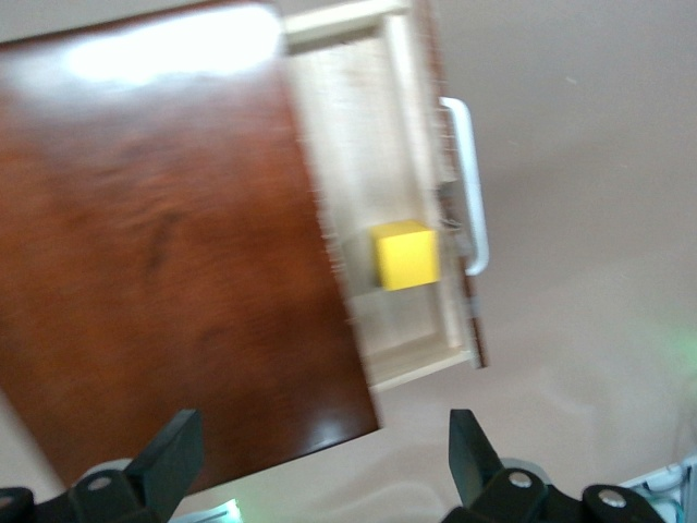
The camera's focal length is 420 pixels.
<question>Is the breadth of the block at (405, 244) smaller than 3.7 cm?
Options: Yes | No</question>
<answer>No</answer>
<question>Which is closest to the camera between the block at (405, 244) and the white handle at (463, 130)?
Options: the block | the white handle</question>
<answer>the block</answer>
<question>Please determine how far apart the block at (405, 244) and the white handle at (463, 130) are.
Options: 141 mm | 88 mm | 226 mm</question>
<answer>226 mm</answer>
